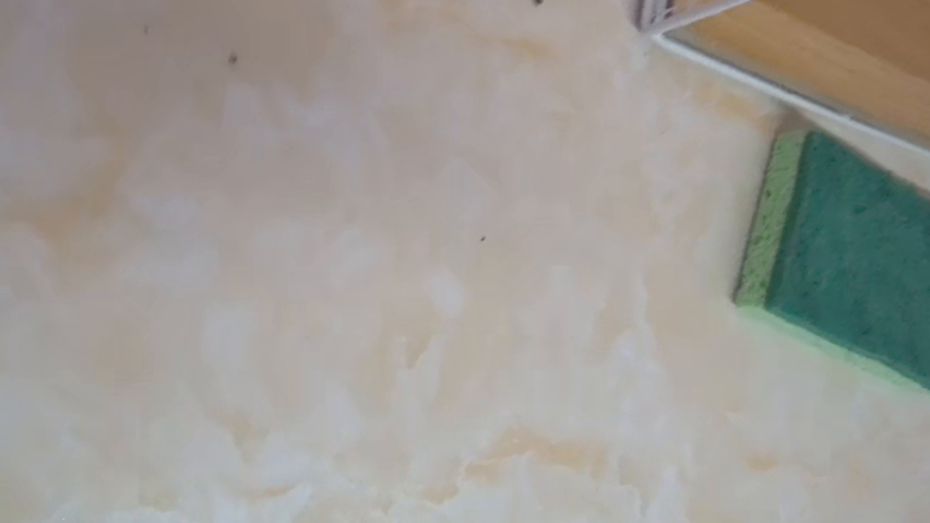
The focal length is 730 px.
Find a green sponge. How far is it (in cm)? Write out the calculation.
Location: (861, 263)
Edge pixels: (828, 345), (907, 183)
Size in the image = √((907 - 828)² + (345 - 183)²) = 180 px
Actual size ≈ 7.4 cm
Distance = focal length · actual size / size in the image = 730 · 7.4 / 180 = 30.0 cm
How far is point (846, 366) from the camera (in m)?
0.315
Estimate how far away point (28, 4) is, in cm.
19.8
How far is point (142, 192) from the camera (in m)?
0.209
